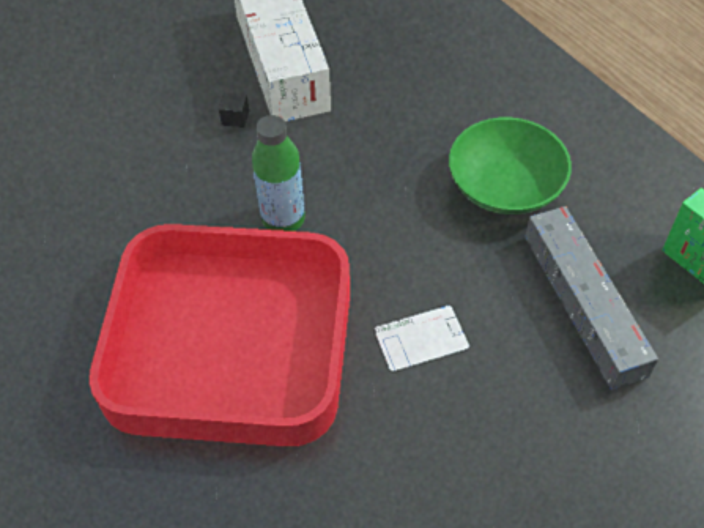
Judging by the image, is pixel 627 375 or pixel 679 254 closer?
pixel 627 375

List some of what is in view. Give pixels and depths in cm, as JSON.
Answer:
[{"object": "cube", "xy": [233, 109], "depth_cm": 113.5}, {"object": "tray", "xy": [224, 336], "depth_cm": 98.4}, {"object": "box", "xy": [591, 298], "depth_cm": 95.9}, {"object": "card", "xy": [421, 338], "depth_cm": 98.1}]

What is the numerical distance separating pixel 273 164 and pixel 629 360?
1.337ft

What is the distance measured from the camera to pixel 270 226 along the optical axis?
3.465 feet

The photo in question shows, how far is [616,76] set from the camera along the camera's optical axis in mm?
2477

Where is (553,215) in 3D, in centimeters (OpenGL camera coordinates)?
(21.9, 5.3, -102.1)

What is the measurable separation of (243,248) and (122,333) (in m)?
0.157

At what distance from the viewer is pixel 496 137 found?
43.91 inches

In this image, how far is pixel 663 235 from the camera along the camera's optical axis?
3.448ft

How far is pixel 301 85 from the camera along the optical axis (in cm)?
112.1

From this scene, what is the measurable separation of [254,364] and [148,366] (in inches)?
4.27

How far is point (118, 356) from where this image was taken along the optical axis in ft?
3.190

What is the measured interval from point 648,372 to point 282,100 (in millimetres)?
524

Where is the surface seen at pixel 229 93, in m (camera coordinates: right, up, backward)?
(-0.150, 0.208, -1.150)

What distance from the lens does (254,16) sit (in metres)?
1.165

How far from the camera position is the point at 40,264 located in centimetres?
104.6
